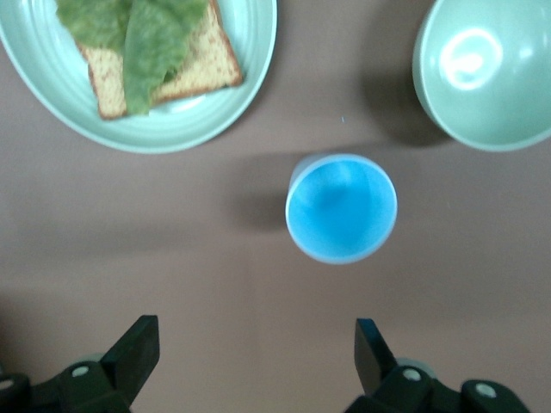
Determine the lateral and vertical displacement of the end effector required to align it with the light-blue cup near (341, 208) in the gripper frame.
right by 67 mm, up by 51 mm
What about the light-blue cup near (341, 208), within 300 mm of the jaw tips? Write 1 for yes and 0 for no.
1
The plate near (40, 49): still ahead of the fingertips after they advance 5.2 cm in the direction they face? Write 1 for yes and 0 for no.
1
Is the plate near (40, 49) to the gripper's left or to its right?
left
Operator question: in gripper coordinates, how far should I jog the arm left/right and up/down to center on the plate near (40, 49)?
left by 168 mm, up by 175 mm
